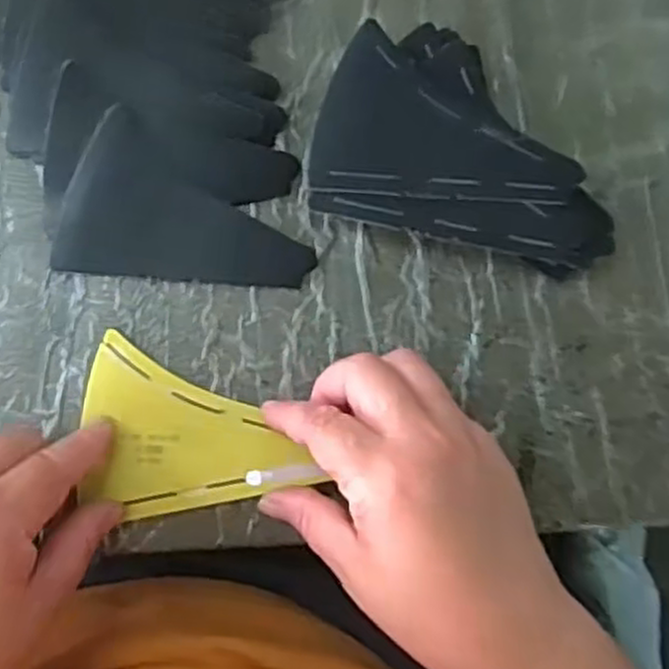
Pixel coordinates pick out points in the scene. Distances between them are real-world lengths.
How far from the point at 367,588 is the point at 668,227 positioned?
0.760 feet

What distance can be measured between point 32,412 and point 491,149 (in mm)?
246

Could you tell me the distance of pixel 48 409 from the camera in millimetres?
346

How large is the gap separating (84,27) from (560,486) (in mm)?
314

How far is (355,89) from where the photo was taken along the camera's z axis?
13.80 inches

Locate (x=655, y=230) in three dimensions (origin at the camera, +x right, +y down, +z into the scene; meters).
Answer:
(0.154, -0.056, 0.401)

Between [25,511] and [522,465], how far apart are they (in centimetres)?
22.2

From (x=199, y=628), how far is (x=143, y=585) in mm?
35

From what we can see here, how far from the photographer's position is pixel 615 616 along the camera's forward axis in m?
0.484

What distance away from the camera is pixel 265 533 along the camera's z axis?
0.359 m

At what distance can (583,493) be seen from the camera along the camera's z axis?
385 mm

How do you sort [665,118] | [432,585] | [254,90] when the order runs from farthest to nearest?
[665,118]
[254,90]
[432,585]

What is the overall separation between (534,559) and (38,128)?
28.8 cm

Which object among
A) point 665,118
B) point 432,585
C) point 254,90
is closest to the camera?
point 432,585

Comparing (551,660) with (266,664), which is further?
(266,664)

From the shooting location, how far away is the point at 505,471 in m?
0.332

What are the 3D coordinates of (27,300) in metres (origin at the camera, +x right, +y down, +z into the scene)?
(-0.149, -0.017, 0.346)

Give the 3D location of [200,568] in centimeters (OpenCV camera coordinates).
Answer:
(-7.2, 11.5, 40.3)

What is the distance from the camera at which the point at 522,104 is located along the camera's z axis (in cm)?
39.5

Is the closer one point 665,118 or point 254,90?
point 254,90

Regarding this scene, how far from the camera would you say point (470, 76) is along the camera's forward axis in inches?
14.47

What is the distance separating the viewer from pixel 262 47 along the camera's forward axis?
1.233 feet
